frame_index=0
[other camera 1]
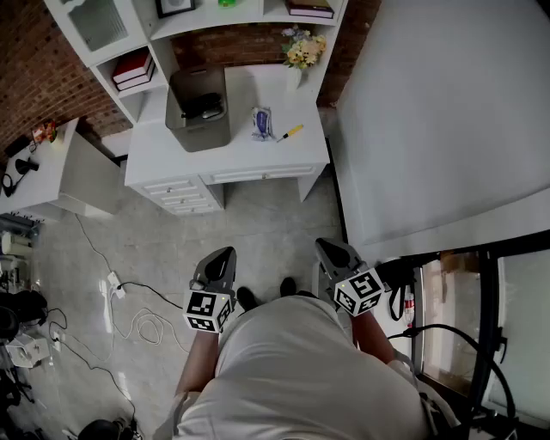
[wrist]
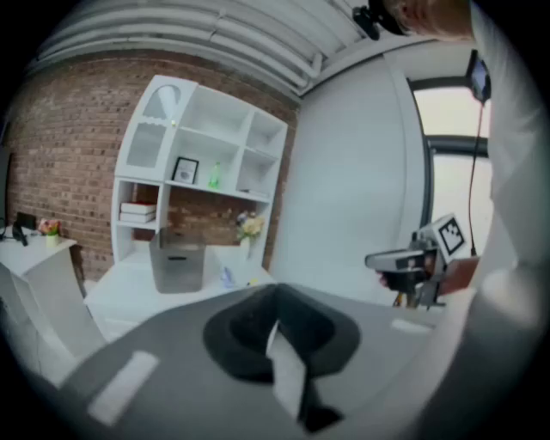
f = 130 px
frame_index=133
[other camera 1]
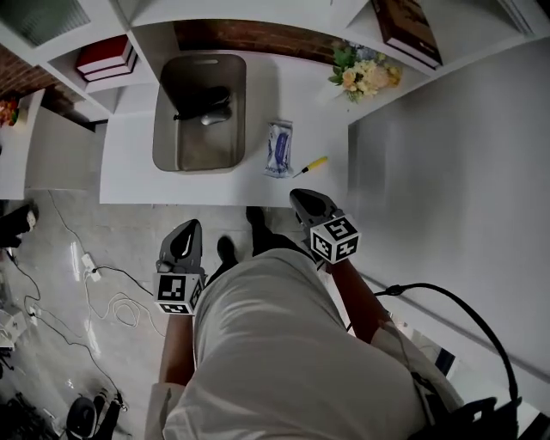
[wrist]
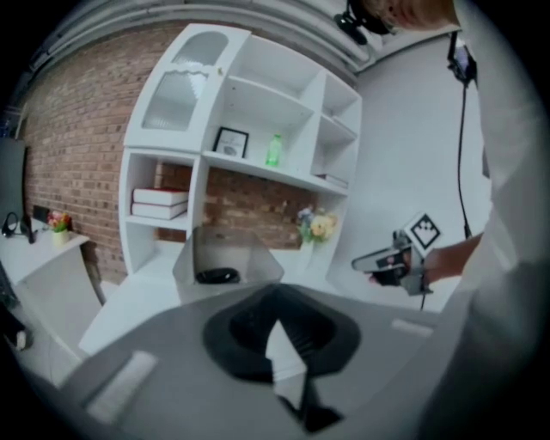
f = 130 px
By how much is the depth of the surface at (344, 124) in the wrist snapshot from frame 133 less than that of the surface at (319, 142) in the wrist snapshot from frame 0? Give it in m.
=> 0.531
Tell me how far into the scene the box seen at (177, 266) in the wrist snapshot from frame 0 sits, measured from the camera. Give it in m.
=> 0.454
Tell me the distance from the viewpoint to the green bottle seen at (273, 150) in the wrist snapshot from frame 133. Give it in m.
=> 0.570
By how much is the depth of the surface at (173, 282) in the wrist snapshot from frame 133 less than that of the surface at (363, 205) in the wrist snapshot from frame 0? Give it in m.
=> 0.310
